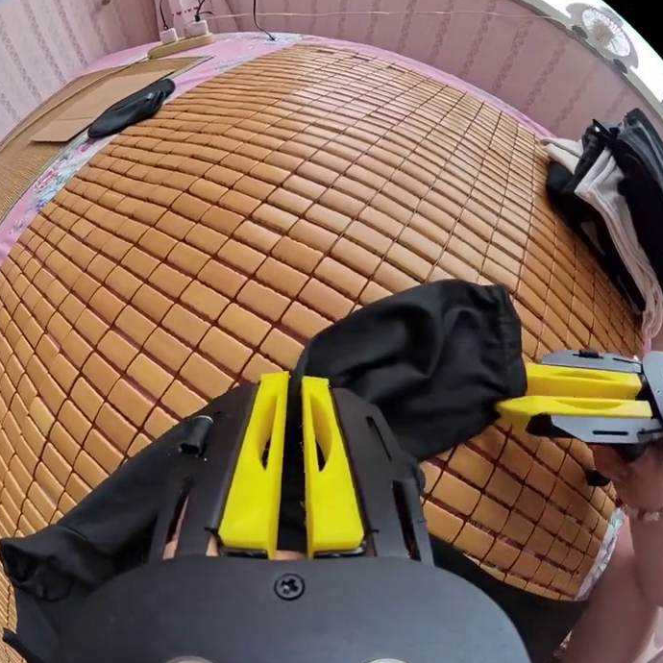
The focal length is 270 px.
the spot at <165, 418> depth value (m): 0.169
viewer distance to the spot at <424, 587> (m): 0.039
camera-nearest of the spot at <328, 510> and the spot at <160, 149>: spot at <328, 510>
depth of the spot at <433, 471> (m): 0.176
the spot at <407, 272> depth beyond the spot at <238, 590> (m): 0.199
